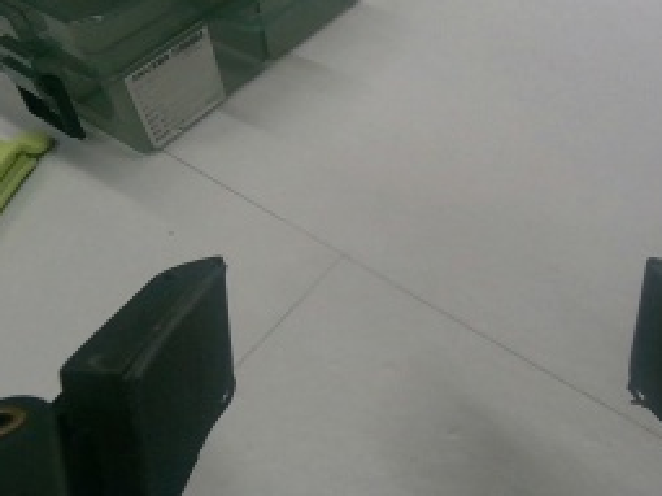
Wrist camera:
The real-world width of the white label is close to 33 mm.
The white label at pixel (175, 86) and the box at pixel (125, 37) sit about 24 mm from each other.
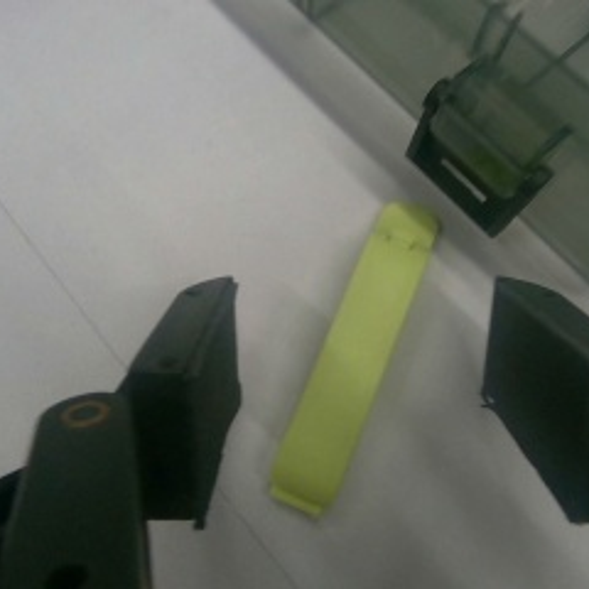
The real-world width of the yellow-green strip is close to 12 mm.
